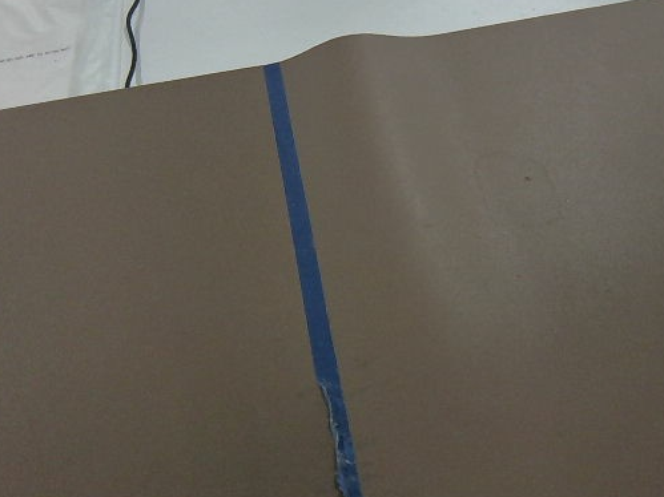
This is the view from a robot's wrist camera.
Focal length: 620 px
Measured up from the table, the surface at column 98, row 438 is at 0 centimeters.
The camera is 27 centimeters above the table.
